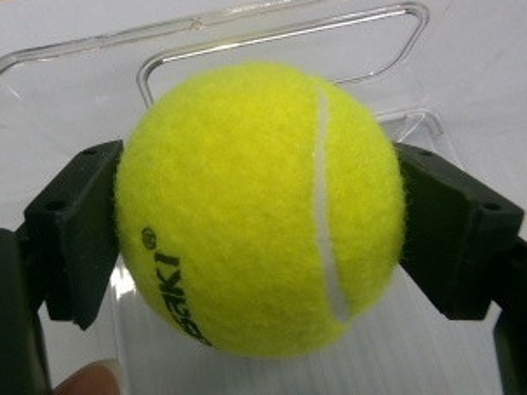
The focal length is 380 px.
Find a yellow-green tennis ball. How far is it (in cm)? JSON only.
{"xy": [260, 195], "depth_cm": 7.0}
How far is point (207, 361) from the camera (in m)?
0.138
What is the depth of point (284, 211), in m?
0.070
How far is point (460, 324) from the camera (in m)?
0.138
